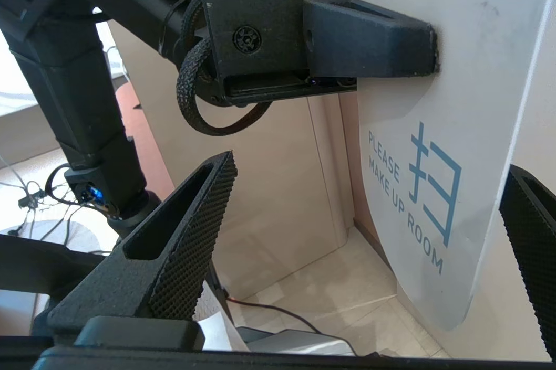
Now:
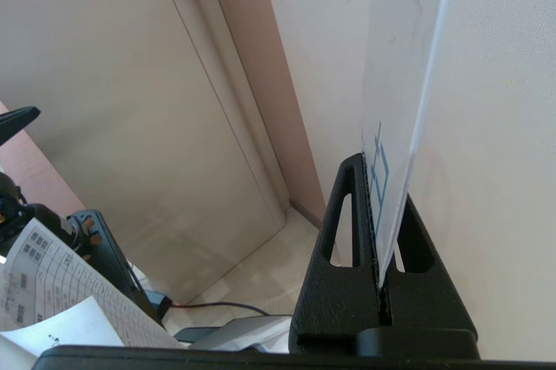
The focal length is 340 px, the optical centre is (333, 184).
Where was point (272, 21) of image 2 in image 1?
hidden
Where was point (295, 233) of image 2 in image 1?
[354, 253]
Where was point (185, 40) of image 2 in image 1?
hidden
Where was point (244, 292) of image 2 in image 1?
[296, 301]
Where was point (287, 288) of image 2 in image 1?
[339, 307]
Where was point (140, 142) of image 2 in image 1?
[236, 145]
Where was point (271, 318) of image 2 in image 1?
[323, 337]
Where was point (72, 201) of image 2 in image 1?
[169, 188]
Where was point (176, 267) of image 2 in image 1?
[241, 265]
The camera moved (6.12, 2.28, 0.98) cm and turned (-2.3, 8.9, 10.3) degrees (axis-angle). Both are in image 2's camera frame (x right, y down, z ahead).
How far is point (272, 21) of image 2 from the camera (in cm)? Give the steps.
In image 1: hidden, so can't triangulate
Depth by eye ≈ 64.9 cm
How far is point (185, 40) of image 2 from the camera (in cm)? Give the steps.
In image 1: hidden, so can't triangulate
Depth by eye ≈ 73.9 cm
